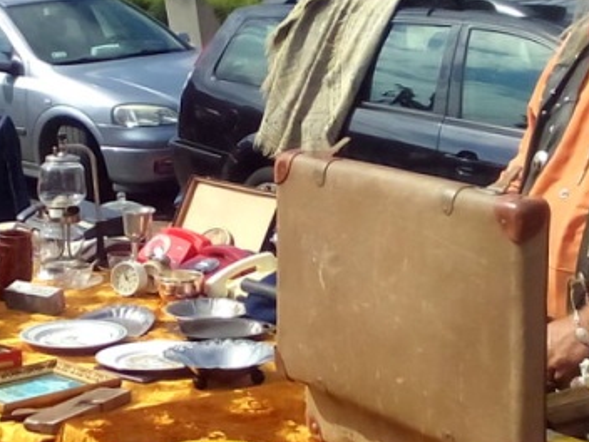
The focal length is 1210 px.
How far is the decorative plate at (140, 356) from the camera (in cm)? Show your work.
Edge pixels: (97, 364), (183, 364)
Real size ≈ 19.3 cm
Size in the image = 183 - 97 = 86 px
Depth = focal length × real size / size in the image = 1210 × 19.3 / 86 = 271.5 cm
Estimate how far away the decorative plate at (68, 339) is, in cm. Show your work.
Edge pixels: (20, 336), (127, 336)
Real size ≈ 25.9 cm
Size in the image = 127 - 20 = 107 px
Depth = focal length × real size / size in the image = 1210 × 25.9 / 107 = 292.9 cm
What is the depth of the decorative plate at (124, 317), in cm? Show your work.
Edge pixels: (85, 313), (147, 333)
Real size ≈ 16.5 cm
Size in the image = √((147 - 85)² + (333 - 313)²) = 65 px
Depth = focal length × real size / size in the image = 1210 × 16.5 / 65 = 307.2 cm
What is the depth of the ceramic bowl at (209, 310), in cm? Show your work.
Edge pixels: (164, 309), (244, 306)
Real size ≈ 20.5 cm
Size in the image = √((244 - 164)² + (309 - 306)²) = 80 px
Depth = focal length × real size / size in the image = 1210 × 20.5 / 80 = 310.1 cm
